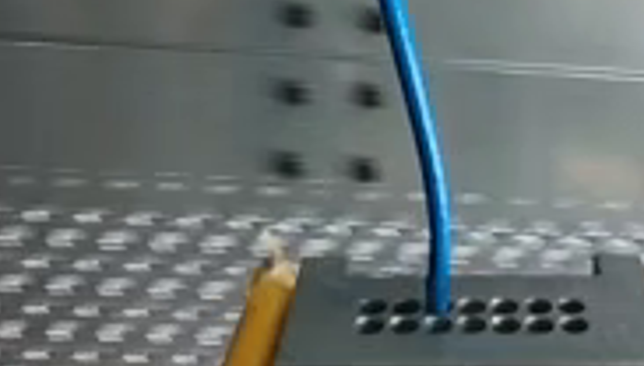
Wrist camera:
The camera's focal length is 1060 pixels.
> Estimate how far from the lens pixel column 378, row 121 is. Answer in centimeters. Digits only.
42.1
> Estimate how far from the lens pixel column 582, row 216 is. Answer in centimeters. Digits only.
42.7
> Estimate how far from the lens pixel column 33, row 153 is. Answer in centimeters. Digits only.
43.3
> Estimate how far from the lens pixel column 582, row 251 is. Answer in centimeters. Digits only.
43.1
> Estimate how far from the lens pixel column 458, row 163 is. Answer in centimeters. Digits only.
42.4
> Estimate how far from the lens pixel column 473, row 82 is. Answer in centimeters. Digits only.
41.4
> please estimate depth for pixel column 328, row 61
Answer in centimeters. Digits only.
41.5
